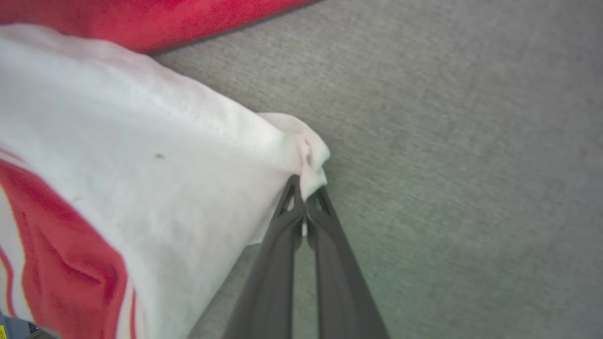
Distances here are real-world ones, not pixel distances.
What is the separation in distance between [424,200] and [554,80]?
0.074m

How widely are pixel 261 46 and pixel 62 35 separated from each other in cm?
8.4

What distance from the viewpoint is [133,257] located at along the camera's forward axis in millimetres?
97

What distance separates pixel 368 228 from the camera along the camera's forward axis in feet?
0.312

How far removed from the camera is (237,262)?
0.343 ft

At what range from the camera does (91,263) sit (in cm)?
10.0

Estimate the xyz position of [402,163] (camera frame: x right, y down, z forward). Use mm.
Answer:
(41, -1, 92)

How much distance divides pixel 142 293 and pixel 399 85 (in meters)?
0.140

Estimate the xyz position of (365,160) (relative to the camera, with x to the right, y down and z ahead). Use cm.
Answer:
(2.6, -0.2, 9.2)

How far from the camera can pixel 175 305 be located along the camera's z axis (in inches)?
4.03

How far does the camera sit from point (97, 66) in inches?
3.43

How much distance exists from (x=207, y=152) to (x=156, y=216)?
0.119ft

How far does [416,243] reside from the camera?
0.096 metres

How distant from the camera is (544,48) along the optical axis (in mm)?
88

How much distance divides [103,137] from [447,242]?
0.497 feet

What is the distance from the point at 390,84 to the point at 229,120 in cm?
6.4

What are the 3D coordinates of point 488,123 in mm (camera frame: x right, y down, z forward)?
(76, -17, 90)

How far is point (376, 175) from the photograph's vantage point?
0.304 ft
